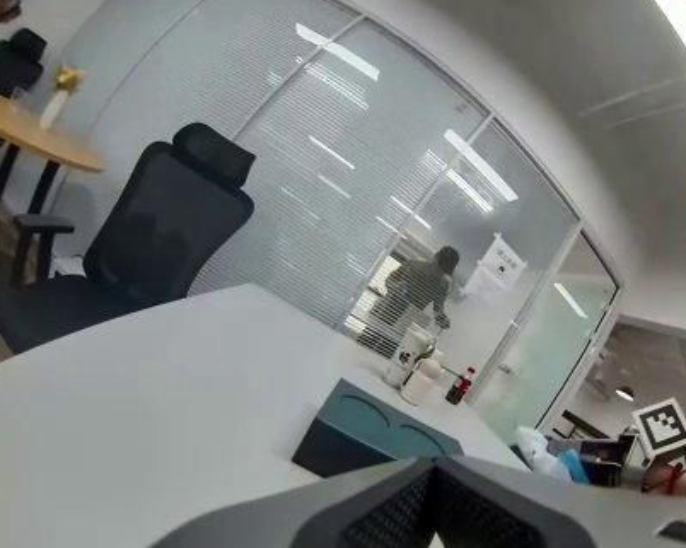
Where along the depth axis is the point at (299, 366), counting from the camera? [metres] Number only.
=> 0.53
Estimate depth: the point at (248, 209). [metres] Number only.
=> 1.06
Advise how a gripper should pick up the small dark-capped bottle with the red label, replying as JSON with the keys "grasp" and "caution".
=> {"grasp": "close the jaws around the sides of the bottle's body and keep it upright", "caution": "use gentle force and avoid knocking the items beside it"}
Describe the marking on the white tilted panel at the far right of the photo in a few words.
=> black-and-white square fiducial pattern
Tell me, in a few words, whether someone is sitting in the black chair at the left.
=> No, it's empty.
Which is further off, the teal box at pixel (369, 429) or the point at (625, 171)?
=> point at (625, 171)
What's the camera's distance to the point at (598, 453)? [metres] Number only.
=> 0.17
